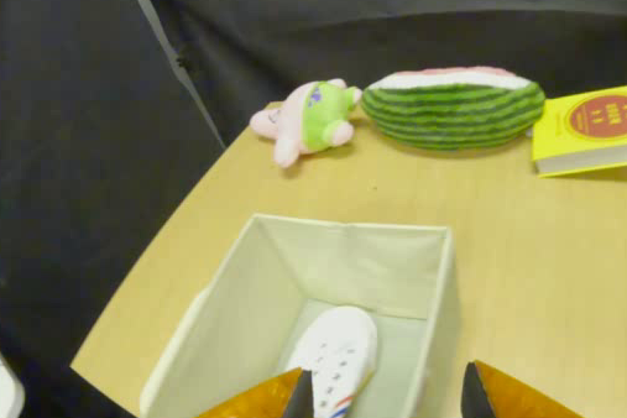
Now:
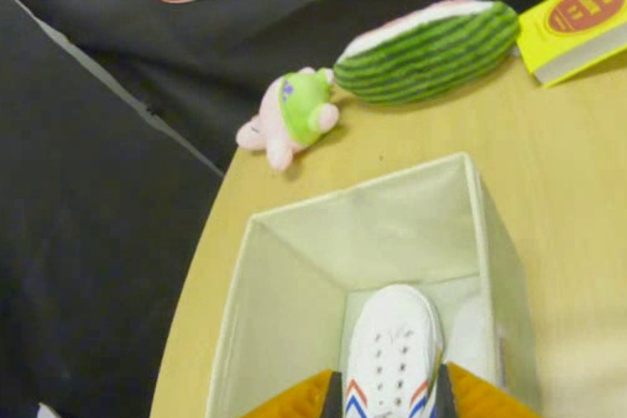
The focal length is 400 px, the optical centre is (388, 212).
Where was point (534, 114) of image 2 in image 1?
[522, 197]
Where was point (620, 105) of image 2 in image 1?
[598, 211]
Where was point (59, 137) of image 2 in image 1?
[88, 62]
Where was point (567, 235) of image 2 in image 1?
[501, 310]
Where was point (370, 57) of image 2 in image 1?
[400, 96]
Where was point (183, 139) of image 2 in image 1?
[199, 97]
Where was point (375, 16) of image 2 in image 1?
[418, 51]
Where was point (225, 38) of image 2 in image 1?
[279, 25]
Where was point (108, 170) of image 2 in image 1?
[119, 107]
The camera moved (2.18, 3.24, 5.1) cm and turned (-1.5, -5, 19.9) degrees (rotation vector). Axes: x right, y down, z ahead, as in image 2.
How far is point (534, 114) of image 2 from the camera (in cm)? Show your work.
Match in image 1: (522, 197)
Lens distortion: too large to triangulate
Depth by eye ~ 48.6 cm
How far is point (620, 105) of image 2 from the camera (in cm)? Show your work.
Match in image 1: (598, 211)
Lens distortion: too large to triangulate
Depth by eye ~ 42.5 cm
